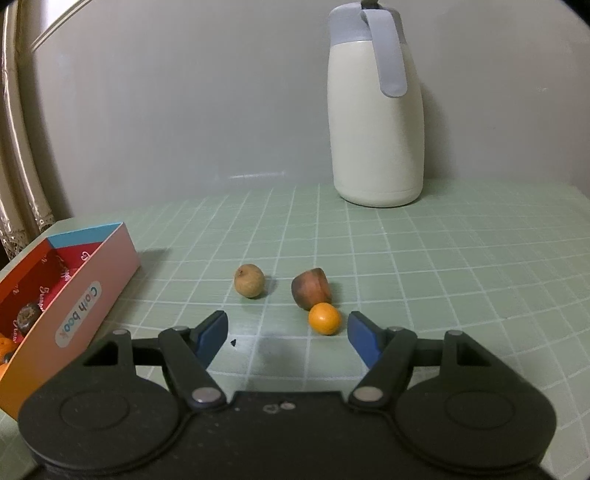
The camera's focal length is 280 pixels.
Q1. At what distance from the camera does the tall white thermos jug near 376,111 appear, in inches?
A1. 10.5

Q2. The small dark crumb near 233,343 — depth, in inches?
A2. 7.4

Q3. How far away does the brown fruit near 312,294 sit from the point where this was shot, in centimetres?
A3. 18.8

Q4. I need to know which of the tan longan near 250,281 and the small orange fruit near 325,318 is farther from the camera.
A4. tan longan

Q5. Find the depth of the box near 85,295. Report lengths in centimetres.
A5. 19.5

